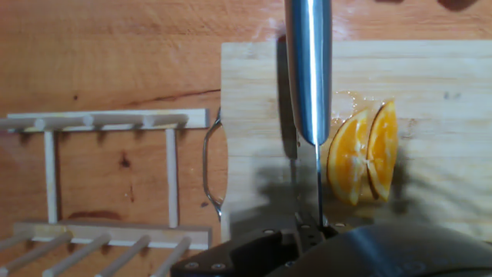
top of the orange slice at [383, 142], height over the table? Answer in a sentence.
Its top is 4.4 centimetres up.
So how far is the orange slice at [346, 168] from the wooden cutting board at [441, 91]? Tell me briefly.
roughly 11.6 centimetres
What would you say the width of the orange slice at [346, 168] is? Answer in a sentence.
I'd estimate 3.2 centimetres.
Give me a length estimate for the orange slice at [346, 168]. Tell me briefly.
around 7.6 centimetres
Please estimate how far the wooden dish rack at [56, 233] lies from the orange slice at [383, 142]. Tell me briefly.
Straight line: 34.1 centimetres.
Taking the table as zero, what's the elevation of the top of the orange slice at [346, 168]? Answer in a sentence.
It reaches 3.9 centimetres.
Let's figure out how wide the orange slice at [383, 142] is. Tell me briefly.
Looks like 2.5 centimetres.
